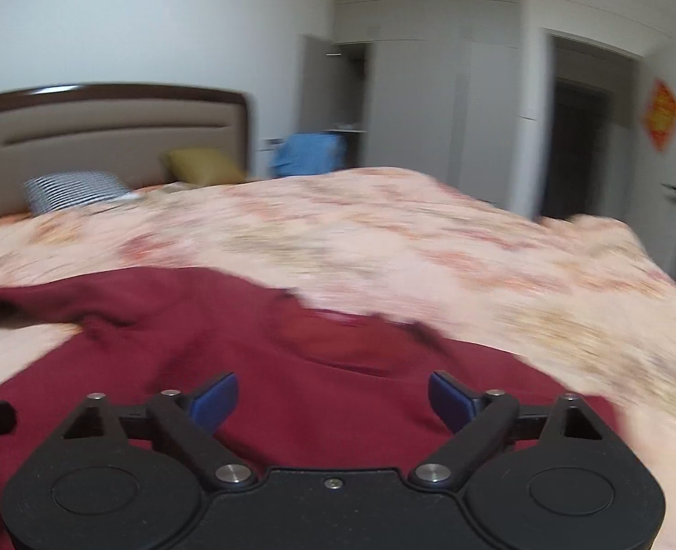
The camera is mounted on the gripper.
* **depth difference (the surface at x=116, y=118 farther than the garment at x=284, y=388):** 1047 mm
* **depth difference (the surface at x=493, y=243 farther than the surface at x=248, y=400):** 517 mm
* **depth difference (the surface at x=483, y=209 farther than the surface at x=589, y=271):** 652 mm
